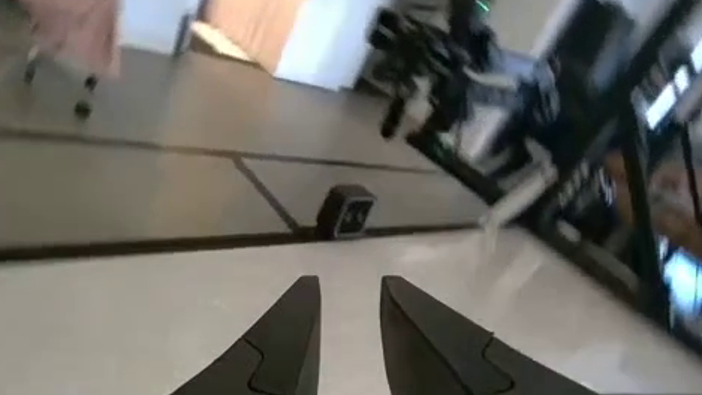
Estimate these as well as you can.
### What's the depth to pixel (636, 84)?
Its depth is about 70.4 cm.

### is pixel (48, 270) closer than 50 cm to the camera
yes

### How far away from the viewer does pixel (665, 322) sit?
Roughly 68.8 cm.

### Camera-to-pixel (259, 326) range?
The camera is 7.6 cm from pixel (259, 326).

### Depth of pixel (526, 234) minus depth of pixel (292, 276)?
My estimate is 41.4 cm.

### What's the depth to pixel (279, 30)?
Approximately 343.5 cm.

